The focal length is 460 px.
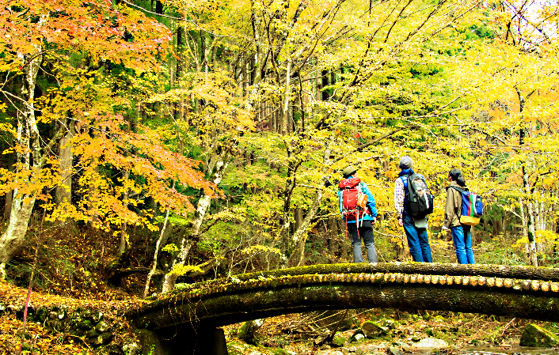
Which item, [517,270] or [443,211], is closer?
[517,270]

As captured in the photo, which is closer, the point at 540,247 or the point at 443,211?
the point at 443,211

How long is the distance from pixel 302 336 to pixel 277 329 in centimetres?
74

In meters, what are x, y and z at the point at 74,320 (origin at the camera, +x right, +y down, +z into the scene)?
(-3.91, 2.73, 8.43)

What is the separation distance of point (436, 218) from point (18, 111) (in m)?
11.7

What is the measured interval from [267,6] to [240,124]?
12.7 feet

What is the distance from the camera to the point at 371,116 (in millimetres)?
12485

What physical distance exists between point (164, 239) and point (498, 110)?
13.9 metres

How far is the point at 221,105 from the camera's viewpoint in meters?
10.5

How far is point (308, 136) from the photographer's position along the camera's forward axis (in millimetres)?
12184

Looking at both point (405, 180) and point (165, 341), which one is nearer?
point (405, 180)

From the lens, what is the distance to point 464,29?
1653 cm

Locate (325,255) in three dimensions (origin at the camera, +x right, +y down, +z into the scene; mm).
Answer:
(1750, 3002, 17654)

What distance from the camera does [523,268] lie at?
5.57 metres

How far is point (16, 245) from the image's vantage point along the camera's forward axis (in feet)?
31.3

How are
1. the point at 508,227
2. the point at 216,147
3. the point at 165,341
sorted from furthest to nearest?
the point at 508,227, the point at 216,147, the point at 165,341

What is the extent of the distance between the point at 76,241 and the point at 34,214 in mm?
1605

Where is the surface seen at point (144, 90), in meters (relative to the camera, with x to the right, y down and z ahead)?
(-3.67, -2.37, 12.22)

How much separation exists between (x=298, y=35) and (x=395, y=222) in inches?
223

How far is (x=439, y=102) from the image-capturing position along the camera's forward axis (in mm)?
14680

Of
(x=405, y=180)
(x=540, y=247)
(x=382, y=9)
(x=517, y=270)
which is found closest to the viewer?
(x=517, y=270)

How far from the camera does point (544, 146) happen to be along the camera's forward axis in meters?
12.2

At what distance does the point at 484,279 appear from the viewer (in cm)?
564
